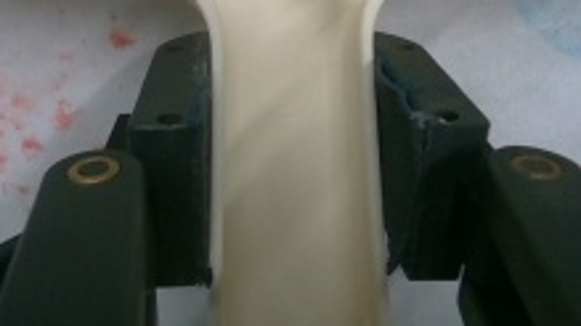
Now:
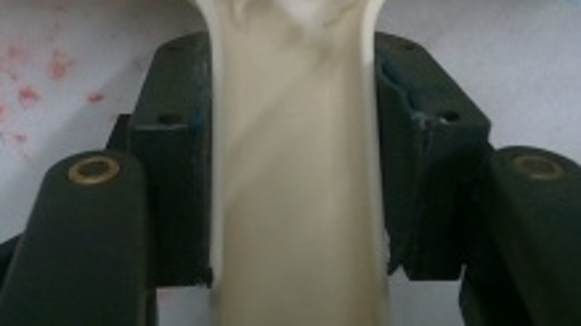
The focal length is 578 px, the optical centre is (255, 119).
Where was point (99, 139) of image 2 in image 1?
hidden
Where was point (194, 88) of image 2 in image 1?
on the gripper
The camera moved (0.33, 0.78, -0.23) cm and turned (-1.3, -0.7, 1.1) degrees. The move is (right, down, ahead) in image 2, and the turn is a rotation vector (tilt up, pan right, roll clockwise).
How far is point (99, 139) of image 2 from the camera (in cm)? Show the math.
In image 1: hidden, so can't triangulate
Depth by eye ≈ 11.1 cm
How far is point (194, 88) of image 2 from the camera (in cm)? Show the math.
In image 1: it moves with the camera, so can't triangulate
Depth by eye ≈ 8.1 cm
